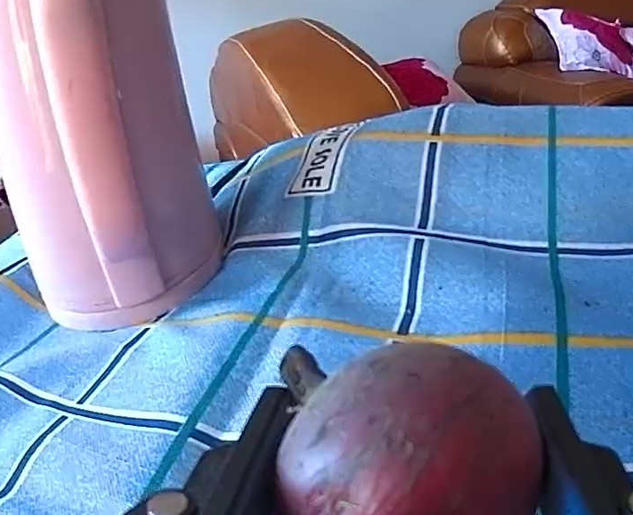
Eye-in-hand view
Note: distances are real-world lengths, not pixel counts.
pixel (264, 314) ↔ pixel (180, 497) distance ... 21 cm
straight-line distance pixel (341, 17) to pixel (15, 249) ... 222 cm
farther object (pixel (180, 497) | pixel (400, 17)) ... pixel (400, 17)
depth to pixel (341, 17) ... 231 cm
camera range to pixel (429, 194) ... 34 cm
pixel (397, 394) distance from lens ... 9 cm
